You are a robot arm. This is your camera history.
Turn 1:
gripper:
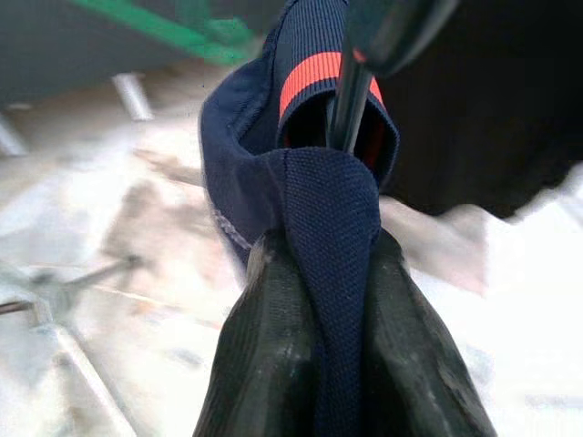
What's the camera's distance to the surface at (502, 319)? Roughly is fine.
Looks like 736 millimetres.
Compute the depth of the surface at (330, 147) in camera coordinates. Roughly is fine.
About 82 millimetres.
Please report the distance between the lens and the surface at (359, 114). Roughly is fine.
About 71 millimetres from the camera.
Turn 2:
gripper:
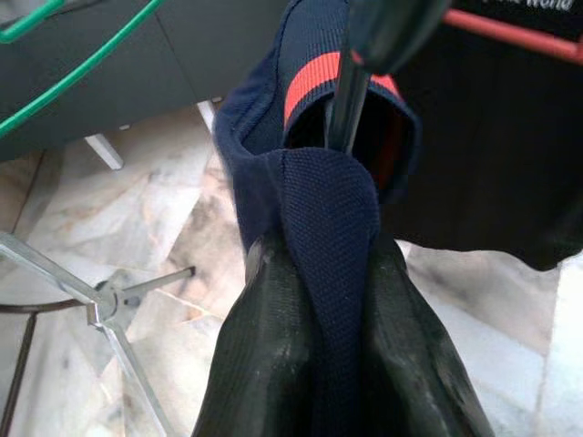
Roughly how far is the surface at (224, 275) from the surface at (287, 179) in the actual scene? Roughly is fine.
Just about 876 millimetres.
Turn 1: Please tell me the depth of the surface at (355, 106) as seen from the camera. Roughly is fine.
67 millimetres from the camera.
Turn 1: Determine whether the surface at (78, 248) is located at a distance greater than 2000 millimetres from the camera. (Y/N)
N
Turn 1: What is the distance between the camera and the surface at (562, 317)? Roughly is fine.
Maybe 737 millimetres.
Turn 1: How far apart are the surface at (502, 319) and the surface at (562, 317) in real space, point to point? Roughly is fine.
Approximately 123 millimetres.
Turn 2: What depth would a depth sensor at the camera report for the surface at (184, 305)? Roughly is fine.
Estimated at 895 millimetres.
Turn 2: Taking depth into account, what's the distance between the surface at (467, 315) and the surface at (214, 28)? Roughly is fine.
It's about 845 millimetres.
